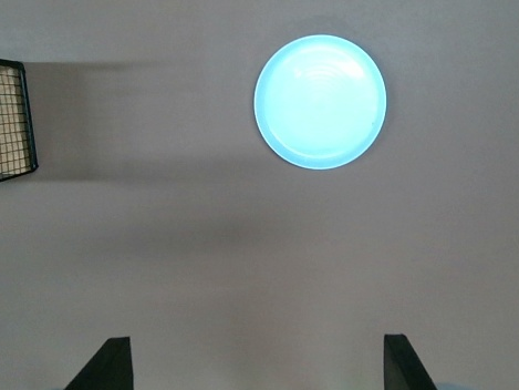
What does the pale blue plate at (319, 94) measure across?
Approximately 18.5 cm.

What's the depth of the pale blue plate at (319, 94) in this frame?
Its depth is about 61.4 cm.

